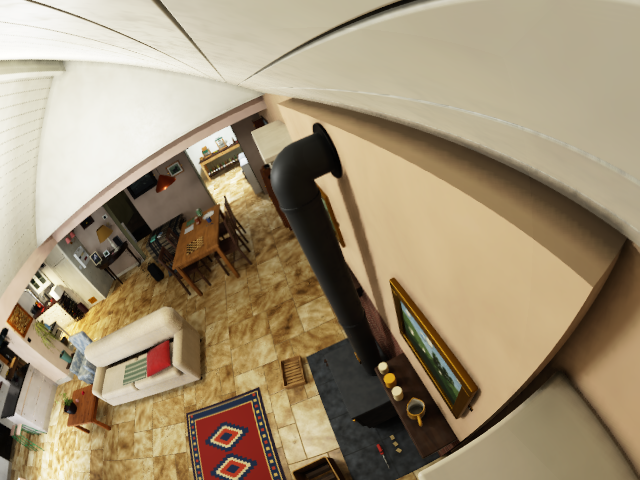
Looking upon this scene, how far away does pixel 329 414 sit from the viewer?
87.61 inches

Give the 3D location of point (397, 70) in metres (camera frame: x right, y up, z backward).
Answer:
(0.054, 0.118, -0.158)

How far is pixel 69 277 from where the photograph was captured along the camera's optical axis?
15.708 feet

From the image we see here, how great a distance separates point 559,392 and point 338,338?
2.75 meters

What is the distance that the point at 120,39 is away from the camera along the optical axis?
0.917ft

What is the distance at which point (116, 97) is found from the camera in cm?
202.6

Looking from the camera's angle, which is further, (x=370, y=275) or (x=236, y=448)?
(x=236, y=448)

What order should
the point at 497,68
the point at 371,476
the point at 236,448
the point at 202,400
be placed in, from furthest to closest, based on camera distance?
the point at 202,400 > the point at 236,448 > the point at 371,476 > the point at 497,68

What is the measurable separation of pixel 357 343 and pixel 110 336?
3517 mm

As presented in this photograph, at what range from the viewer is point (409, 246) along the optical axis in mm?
570

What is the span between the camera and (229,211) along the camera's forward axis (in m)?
4.57

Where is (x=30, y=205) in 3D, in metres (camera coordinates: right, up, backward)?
(-3.673, 0.438, -1.992)

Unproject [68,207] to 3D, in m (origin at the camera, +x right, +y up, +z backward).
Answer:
(-3.183, 0.411, -2.360)

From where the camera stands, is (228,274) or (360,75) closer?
(360,75)

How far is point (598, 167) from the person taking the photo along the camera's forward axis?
9.2 cm

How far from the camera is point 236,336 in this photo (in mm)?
3355

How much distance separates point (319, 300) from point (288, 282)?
64.5 centimetres

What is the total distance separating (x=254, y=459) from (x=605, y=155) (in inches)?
119.99

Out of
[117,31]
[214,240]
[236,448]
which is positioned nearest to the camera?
[117,31]

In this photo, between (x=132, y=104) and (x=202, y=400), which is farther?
(x=202, y=400)

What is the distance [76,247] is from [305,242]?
7391mm

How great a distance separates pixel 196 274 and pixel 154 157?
2.57m

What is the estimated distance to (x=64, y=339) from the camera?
406.0cm
